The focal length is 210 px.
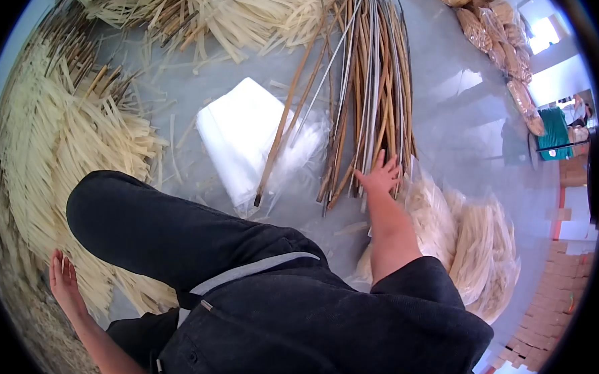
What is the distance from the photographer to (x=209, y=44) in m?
0.669

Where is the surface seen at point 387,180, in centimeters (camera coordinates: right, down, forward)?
(26.2, -1.7, 57.4)

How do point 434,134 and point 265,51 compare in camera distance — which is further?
point 434,134

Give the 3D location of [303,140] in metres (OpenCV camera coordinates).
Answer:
(0.013, -0.158, 0.682)

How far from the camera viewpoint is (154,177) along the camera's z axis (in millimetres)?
641

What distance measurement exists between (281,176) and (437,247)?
0.560 m

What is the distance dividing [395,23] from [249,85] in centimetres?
88.7

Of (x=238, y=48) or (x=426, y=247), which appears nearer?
(x=426, y=247)

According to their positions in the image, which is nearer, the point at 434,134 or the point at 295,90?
the point at 295,90

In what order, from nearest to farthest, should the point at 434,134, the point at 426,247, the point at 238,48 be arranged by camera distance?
the point at 426,247 < the point at 238,48 < the point at 434,134

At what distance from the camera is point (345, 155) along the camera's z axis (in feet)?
2.477

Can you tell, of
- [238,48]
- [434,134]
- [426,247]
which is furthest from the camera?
[434,134]

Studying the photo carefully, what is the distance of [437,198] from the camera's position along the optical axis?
20.76 inches

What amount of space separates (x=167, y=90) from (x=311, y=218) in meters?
0.771

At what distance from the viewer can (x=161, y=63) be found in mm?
635

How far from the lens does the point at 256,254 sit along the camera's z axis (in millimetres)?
327

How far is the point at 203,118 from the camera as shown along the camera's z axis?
0.663 metres

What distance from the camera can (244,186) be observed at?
675 mm

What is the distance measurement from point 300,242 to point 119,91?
85.8 centimetres

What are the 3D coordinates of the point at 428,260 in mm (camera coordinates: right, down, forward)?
(129, 74, 165)

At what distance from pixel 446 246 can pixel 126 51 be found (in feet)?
5.446

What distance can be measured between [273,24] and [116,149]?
818 mm

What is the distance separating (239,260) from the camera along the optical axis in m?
0.317
